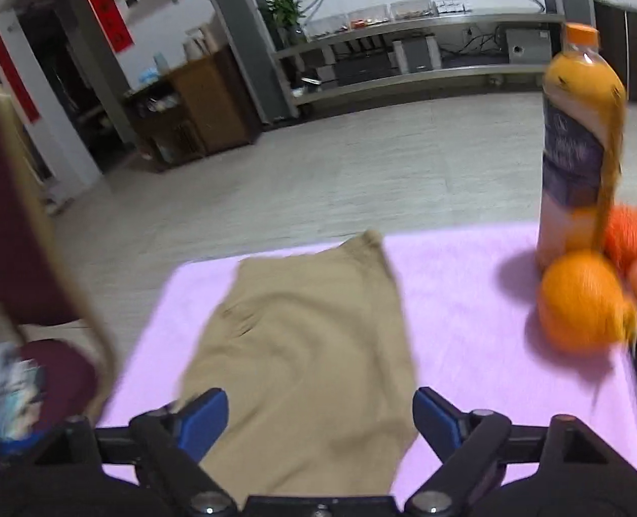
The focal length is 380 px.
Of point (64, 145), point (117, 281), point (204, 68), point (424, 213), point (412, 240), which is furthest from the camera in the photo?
point (64, 145)

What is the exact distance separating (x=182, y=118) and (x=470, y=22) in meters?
1.797

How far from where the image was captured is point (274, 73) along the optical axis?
2094mm

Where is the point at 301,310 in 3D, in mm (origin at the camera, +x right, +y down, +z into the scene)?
(-22, 66, 477)

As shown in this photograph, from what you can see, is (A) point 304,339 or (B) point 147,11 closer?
(A) point 304,339

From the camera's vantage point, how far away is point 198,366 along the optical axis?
1.481ft

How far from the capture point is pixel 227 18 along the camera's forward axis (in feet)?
6.155

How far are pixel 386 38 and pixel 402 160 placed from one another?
3.210 feet

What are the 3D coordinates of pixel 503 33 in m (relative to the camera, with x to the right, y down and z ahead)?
(1.056, -1.359, 1.733)

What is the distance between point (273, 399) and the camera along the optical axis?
0.384 metres

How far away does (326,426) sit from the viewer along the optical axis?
13.29 inches

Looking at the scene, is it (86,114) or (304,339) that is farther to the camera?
(86,114)

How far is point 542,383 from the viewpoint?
1.058 feet

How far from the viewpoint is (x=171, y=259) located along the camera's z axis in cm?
153.9

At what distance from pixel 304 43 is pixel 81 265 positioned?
1796 mm

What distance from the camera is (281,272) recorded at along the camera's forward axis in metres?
0.546

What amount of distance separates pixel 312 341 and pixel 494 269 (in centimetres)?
25.2
